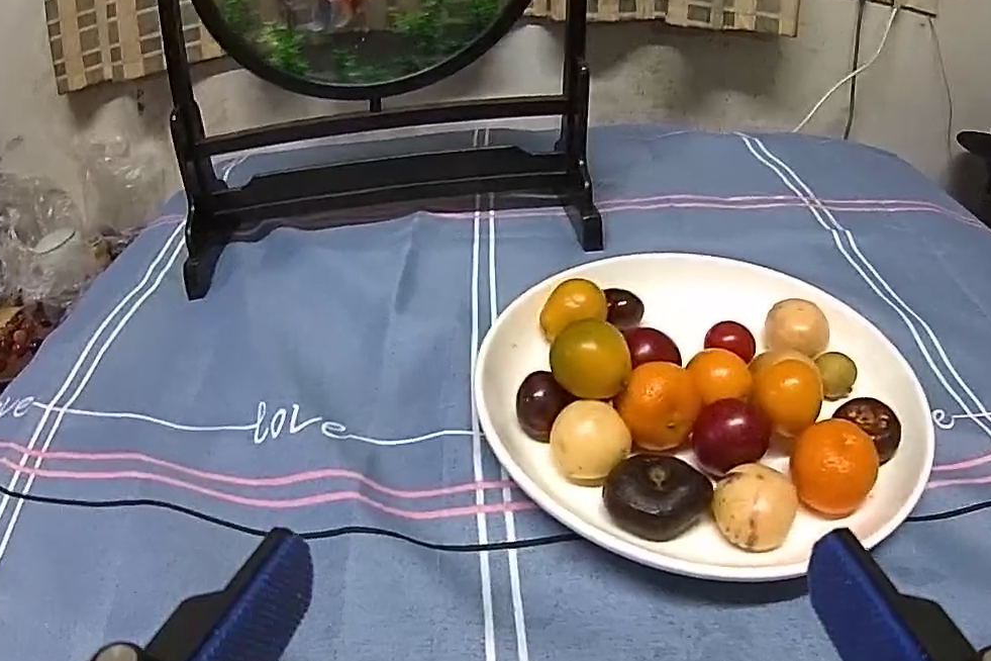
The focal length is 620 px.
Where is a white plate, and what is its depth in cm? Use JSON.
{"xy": [684, 291], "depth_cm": 41.7}
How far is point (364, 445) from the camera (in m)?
0.33
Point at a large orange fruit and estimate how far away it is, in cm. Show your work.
Position in the image: (790, 382)
Edges: (775, 359), (800, 430)
Size in pixels = √((800 − 775)² + (430 − 359)²) = 75 px
Real size ≈ 3.8 cm
Depth = focal length × real size / size in pixels = 620 × 3.8 / 75 = 31.4 cm
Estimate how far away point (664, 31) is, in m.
1.05
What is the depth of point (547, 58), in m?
1.06
